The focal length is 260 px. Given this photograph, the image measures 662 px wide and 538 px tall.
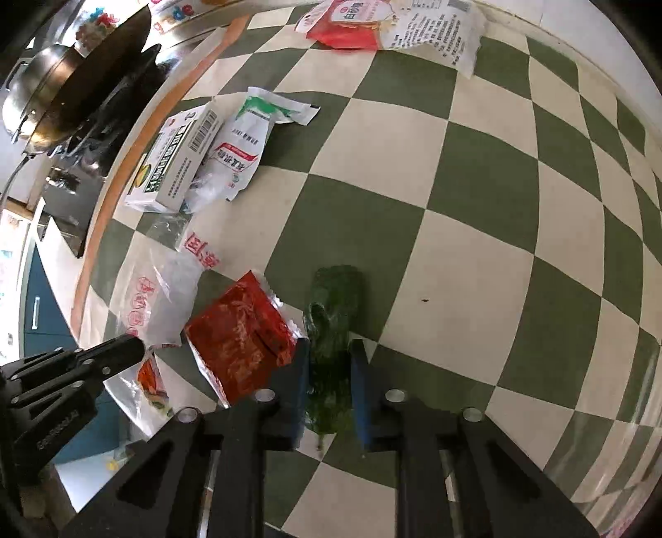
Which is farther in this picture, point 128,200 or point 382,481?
point 128,200

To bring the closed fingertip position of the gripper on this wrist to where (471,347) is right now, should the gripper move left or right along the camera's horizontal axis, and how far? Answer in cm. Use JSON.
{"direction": "right", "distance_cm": 7.3}

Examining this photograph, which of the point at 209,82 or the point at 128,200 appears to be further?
the point at 209,82

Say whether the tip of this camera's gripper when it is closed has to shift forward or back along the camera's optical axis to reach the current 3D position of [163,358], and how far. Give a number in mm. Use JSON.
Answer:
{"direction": "forward", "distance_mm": 23}

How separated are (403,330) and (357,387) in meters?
0.047

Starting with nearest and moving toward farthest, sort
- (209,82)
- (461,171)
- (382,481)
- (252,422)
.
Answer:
(252,422)
(382,481)
(461,171)
(209,82)

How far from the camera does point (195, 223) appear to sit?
163 mm

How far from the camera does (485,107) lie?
134 mm

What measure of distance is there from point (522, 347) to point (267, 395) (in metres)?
0.133

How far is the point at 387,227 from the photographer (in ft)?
0.445

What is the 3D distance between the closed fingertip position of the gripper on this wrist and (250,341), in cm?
4.6

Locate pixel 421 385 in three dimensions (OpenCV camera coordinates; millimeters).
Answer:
(48, 54, 118)

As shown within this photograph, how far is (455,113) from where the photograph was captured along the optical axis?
0.454 ft

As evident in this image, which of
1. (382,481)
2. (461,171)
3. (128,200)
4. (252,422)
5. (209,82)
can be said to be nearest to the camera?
(252,422)

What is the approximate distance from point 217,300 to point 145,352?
6.1 cm

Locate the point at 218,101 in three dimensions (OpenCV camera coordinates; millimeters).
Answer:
(-110, -178, 190)

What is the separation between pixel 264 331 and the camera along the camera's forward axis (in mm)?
137

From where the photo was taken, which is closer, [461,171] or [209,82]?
[461,171]

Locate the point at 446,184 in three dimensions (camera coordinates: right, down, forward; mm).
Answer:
(69, -57, 132)

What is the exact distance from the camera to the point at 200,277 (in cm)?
15.4

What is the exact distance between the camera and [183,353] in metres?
0.149

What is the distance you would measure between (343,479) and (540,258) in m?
0.176

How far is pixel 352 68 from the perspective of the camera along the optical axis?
6.45 inches

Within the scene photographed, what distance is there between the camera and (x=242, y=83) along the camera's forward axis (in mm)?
188

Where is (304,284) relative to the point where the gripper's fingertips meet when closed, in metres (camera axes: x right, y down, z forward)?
(-0.014, -0.034, 0.011)

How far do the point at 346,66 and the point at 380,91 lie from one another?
5.1 cm

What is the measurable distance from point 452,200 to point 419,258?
42 millimetres
